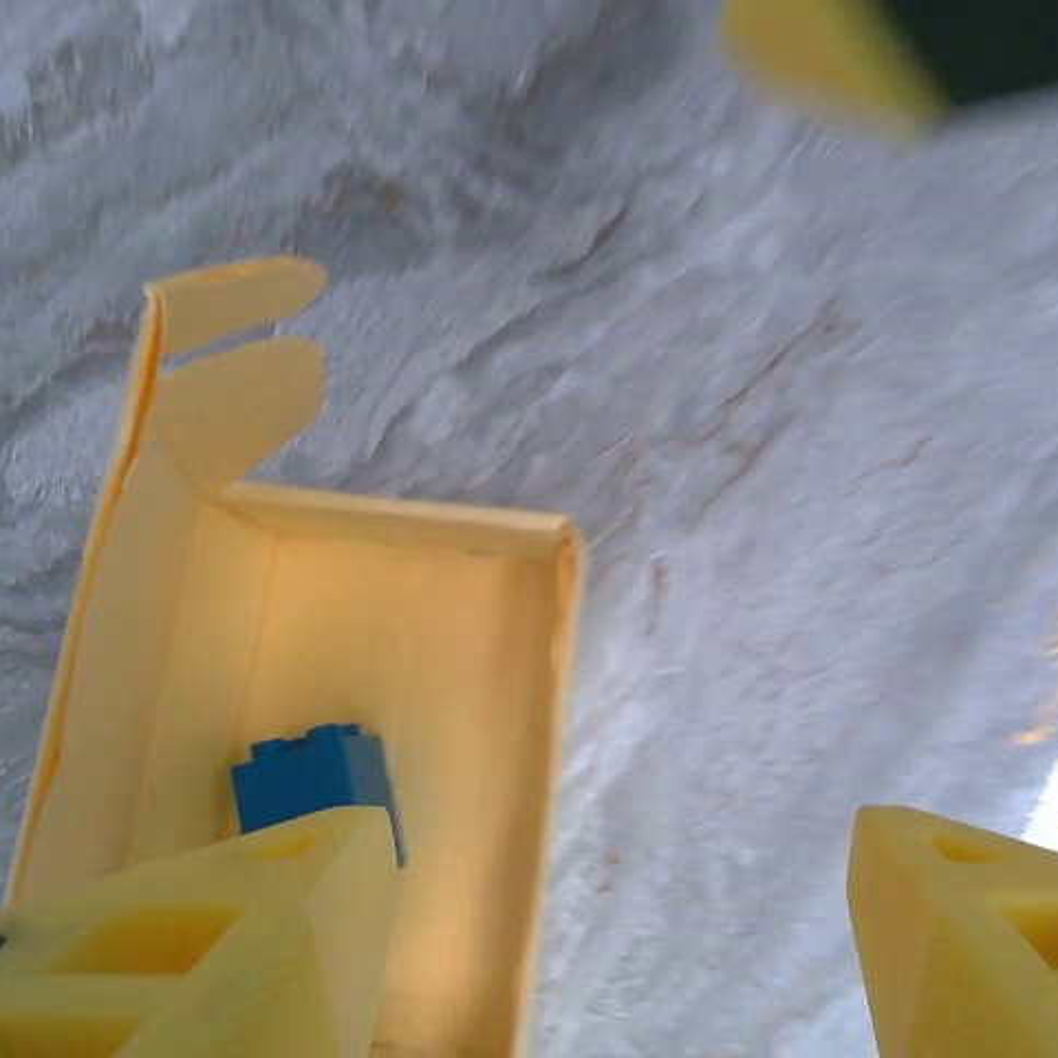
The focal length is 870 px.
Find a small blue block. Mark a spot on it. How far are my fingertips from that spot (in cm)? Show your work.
Where the fingertips would meet: at (620, 855), depth ≈ 9.3 cm
Small blue block: at (336, 765), depth ≈ 22.7 cm
Ahead = object depth − fingertip depth = 22.7 − 9.3 = 13.4 cm
Right of the fingertips ≈ -7.3 cm
Down from the fingertips ≈ 2.7 cm
Straight-line distance = √(ahead² + right² + down²) = √(13.4² + (-7.3)² + 2.7²) = 15.5 cm
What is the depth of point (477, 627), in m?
0.264
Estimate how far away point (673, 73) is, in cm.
30.2
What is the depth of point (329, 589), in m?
0.270
